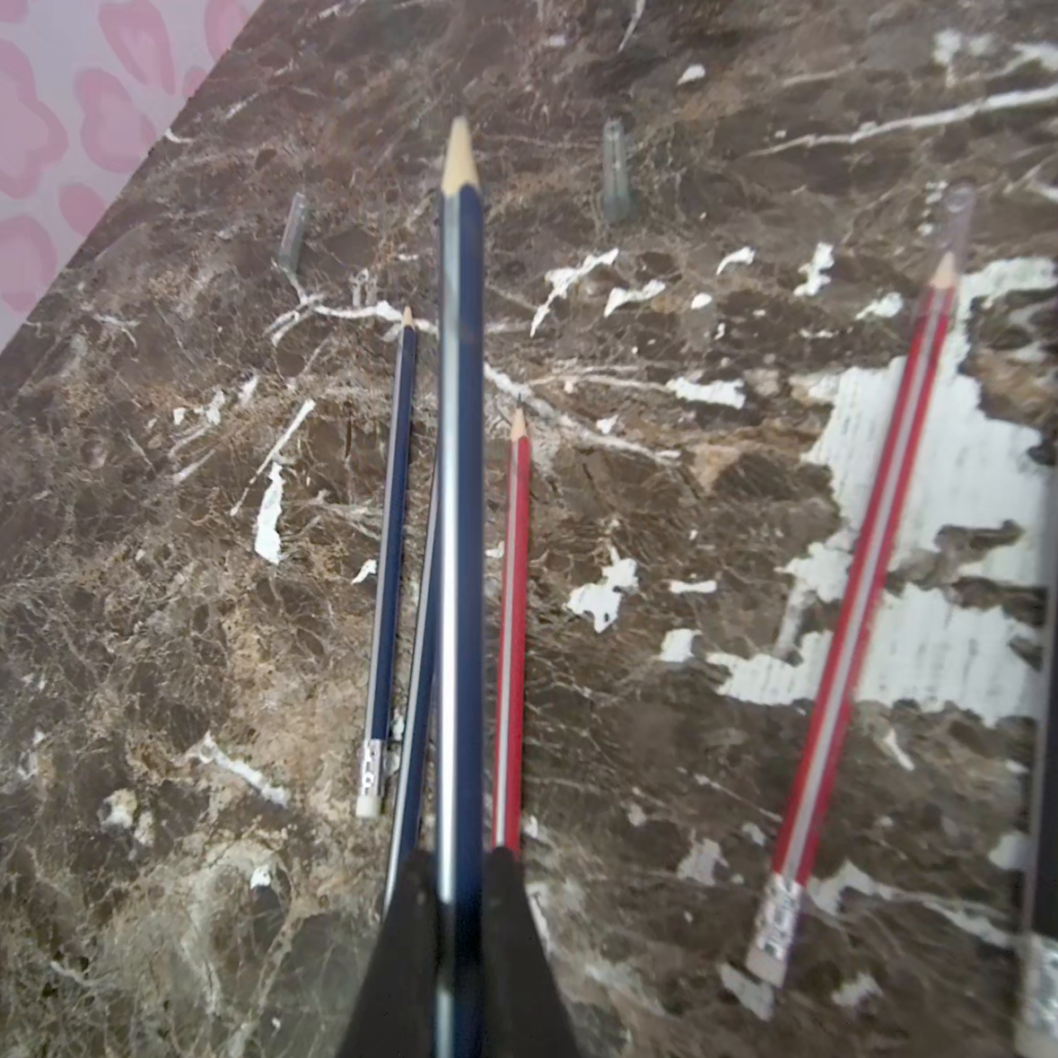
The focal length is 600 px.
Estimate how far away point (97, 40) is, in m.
0.457
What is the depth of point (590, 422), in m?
0.198
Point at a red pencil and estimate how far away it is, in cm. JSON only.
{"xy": [828, 723], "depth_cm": 13.5}
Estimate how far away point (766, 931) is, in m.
0.125
